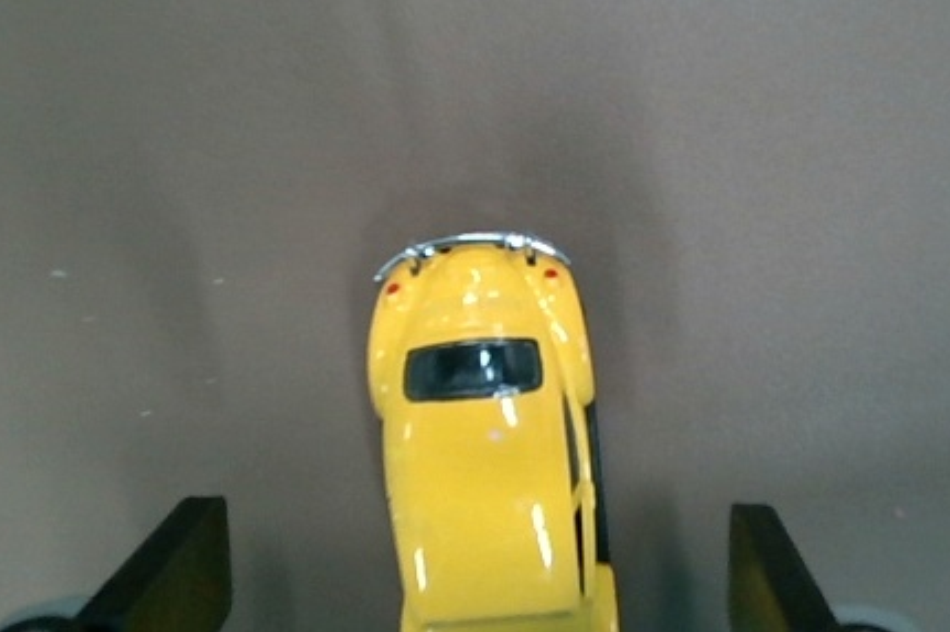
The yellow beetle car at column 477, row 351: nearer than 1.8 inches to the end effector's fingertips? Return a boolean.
true
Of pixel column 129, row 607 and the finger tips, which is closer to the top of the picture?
the finger tips
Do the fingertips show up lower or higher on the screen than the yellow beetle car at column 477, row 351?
lower
